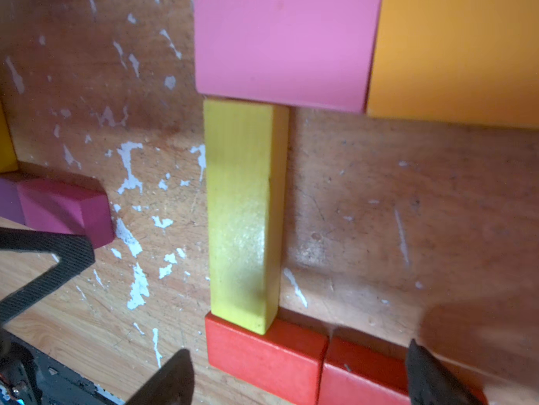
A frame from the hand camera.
- the pink block separation from fingertips: 10 cm.
